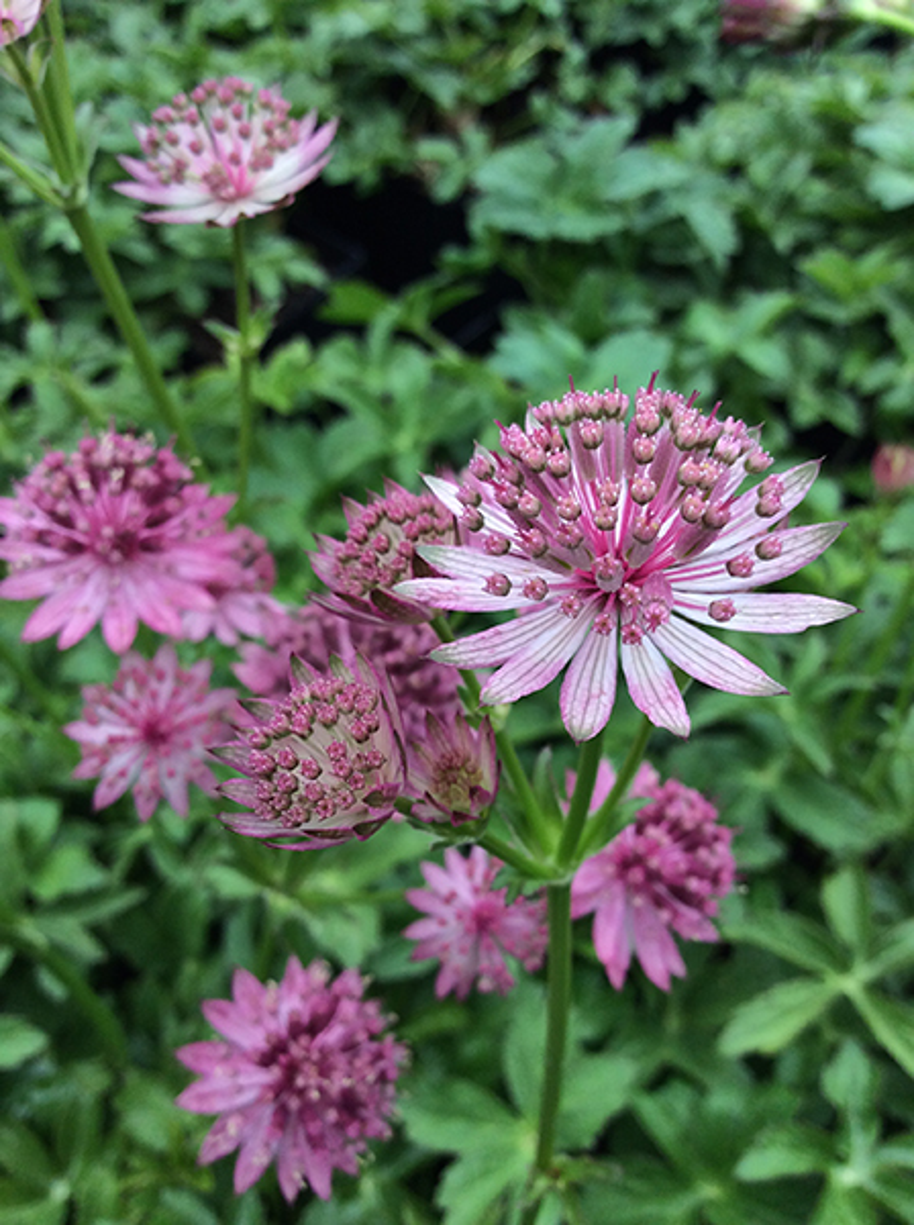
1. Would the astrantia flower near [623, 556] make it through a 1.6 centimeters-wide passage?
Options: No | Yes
No
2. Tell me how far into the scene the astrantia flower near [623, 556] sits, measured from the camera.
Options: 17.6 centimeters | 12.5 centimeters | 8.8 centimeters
12.5 centimeters
